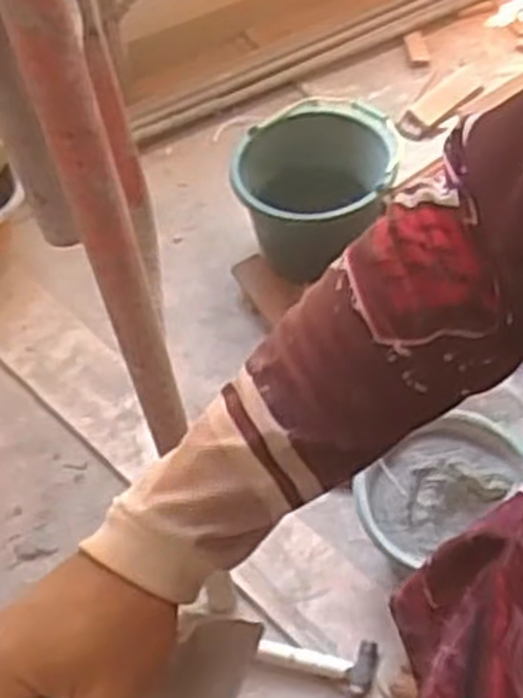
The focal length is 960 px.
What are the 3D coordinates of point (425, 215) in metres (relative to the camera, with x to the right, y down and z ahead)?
(0.077, -0.062, 0.444)

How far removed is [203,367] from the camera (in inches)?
66.87

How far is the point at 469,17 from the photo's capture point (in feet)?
7.555

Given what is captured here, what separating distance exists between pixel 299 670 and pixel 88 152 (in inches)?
37.09

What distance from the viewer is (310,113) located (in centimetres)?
179.8

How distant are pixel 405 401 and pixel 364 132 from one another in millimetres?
1427

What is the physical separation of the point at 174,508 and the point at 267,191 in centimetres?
148.7

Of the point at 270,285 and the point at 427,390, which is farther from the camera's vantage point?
the point at 270,285

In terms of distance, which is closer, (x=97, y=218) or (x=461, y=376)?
(x=461, y=376)

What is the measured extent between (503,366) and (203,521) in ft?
0.545

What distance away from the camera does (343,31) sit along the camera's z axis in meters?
2.287

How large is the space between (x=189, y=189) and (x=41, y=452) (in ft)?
2.112

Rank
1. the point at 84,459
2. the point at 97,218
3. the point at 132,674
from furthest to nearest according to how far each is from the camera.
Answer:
the point at 84,459
the point at 97,218
the point at 132,674

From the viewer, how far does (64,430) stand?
64.17 inches

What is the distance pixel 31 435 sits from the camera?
5.347 feet

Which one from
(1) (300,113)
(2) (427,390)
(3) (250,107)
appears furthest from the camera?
(3) (250,107)

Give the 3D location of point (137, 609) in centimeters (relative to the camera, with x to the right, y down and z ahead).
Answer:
(-5.4, 11.3, 42.2)

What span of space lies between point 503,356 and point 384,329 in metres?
0.065

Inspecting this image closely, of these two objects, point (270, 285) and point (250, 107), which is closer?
point (270, 285)

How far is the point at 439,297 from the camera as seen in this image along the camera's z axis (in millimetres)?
445

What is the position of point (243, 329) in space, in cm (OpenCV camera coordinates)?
(-3.0, -3.6, 174.6)

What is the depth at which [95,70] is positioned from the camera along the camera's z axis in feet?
2.953

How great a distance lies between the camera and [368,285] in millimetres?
445
